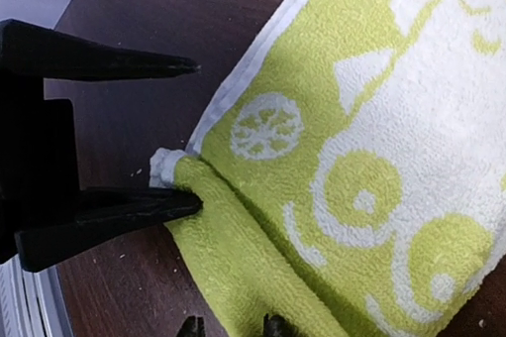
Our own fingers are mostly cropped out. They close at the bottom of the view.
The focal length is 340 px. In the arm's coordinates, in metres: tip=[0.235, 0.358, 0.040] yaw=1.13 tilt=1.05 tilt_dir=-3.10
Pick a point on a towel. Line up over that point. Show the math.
Towel: at (360, 162)
Where the gripper would land: (254, 328)
Offset right in the image ~ 0.041 m
Offset up in the image ~ 0.048 m
Image right, in the arm's axes = (cos(yaw), sin(yaw)) = (cos(1.13), sin(1.13)) = (0.427, 0.904)
Image up, in the arm's axes = (-sin(yaw), cos(yaw)) = (-0.904, 0.427)
Move = offset right * image right + offset up * image up = 0.041 * (0.427, 0.904) + 0.048 * (-0.904, 0.427) = (-0.026, 0.058) m
New position = tip + move = (0.235, 0.358) + (-0.026, 0.058) = (0.209, 0.416) m
Distance to move = sqrt((-0.026)**2 + 0.058**2) = 0.064 m
Lined up already (within 0.02 m)? 0.064 >= 0.02, so no
